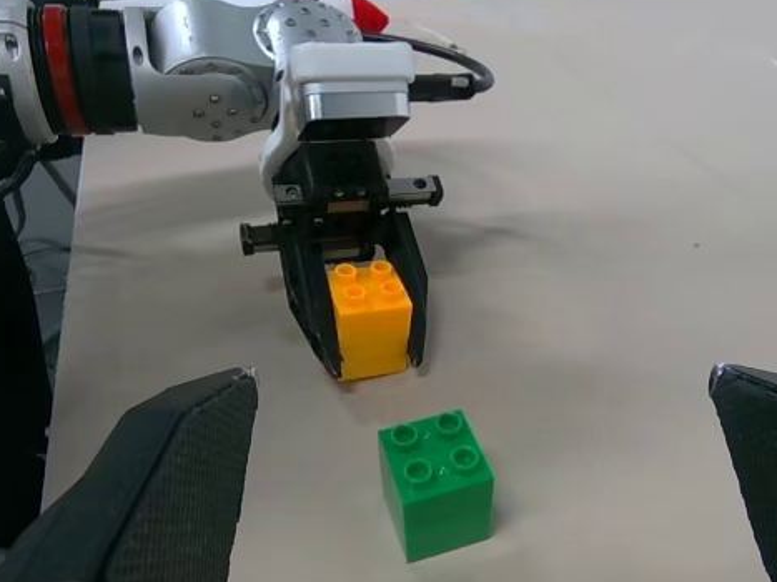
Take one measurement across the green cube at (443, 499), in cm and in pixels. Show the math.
True span ≈ 4.3 cm
Endpoints: (418, 422), (458, 545)
Apparent span = √((458 - 418)² + (545 - 422)²) = 129 px
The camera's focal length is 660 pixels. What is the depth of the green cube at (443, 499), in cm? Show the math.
Distance = focal length · true span / apparent span = 660 · 4.3 / 129 = 22.0 cm
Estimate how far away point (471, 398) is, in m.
0.273
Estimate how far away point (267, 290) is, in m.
0.331
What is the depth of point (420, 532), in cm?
21.0
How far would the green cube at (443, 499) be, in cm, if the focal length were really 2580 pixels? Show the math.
Distance = focal length · true span / apparent span = 2580 · 4.3 / 129 = 86.0 cm
